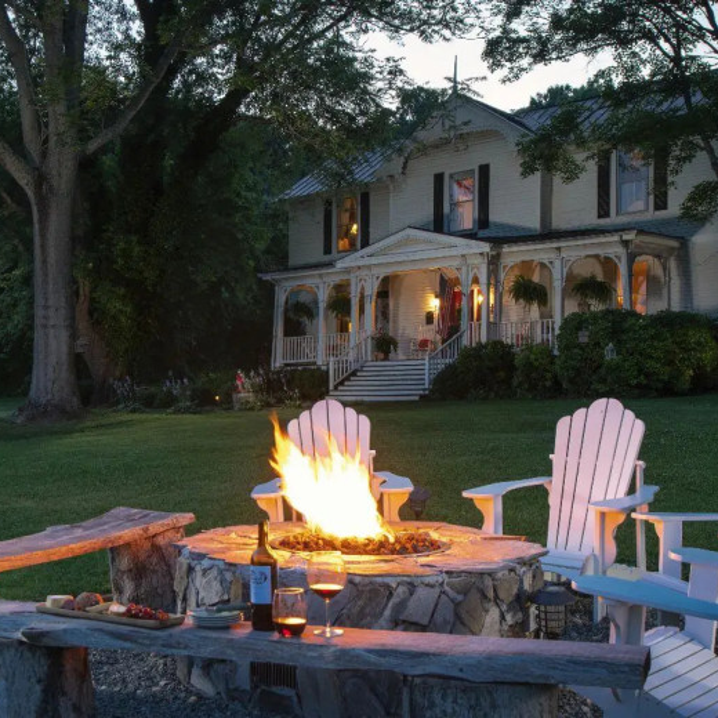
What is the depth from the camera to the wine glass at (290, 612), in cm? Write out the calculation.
Edge pixels: (290, 586), (290, 637)
Real span across the view ≈ 16.6 cm
Span in the image = 637 − 586 = 51 px
Focal length ≈ 1040 px
Distance from the camera = focal length × real span ÷ span in the image = 1040 × 16.6 ÷ 51 = 338.5 cm
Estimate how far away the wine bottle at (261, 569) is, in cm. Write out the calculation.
Edge pixels: (264, 519), (264, 631)
Real span across the view ≈ 35.9 cm
Span in the image = 631 − 519 = 112 px
Distance from the camera = focal length × real span ÷ span in the image = 1040 × 35.9 ÷ 112 = 333.4 cm
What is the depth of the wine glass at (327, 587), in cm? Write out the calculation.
Edge pixels: (326, 550), (326, 638)
Real span across the view ≈ 33.8 cm
Span in the image = 638 − 550 = 88 px
Distance from the camera = focal length × real span ÷ span in the image = 1040 × 33.8 ÷ 88 = 399.5 cm
